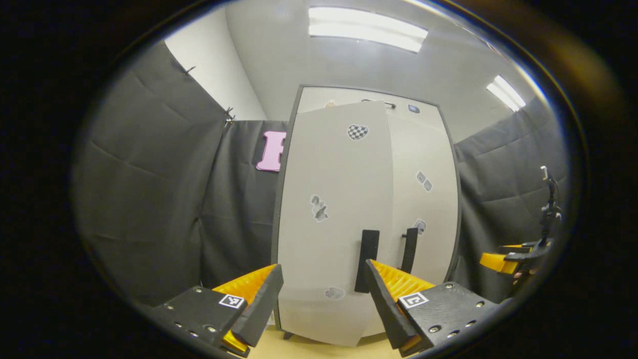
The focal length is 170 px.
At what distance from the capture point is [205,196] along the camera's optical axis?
110.6 cm

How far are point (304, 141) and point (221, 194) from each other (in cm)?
102.2

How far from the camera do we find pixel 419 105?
20.80 inches

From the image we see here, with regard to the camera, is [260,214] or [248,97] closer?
[260,214]

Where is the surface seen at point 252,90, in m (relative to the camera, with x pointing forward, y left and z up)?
(2.584, 1.312, 1.999)

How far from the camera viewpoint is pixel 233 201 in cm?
114.0

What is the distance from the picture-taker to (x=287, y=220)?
1.465 ft

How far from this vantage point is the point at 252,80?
236.6 cm

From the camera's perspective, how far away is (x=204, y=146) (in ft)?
3.677

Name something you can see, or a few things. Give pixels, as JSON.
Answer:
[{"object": "grey shoe cabinet", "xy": [426, 150]}]

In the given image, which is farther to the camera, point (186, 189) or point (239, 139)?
point (239, 139)

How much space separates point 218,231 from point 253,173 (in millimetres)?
610

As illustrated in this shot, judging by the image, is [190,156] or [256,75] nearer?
[190,156]

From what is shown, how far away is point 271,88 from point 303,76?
2.444 ft

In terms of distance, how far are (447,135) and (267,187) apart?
3.989ft

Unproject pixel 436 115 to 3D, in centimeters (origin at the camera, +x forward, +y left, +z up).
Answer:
(51.0, -49.9, 31.2)

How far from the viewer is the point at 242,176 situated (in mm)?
1228

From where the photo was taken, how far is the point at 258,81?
94.00 inches
